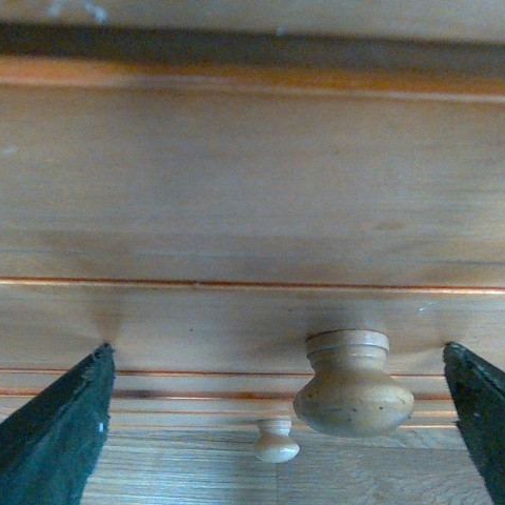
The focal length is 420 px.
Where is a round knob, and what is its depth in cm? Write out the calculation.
Position in the image: (350, 399)
Edge pixels: (353, 330), (353, 437)
Span in pixels = 437 − 330 = 107 px
True span ≈ 2.3 cm
Depth = focal length × true span ÷ span in pixels = 420 × 2.3 ÷ 107 = 9.0 cm
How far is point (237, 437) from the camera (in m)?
0.397
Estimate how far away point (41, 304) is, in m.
0.080
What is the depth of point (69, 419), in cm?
7.6
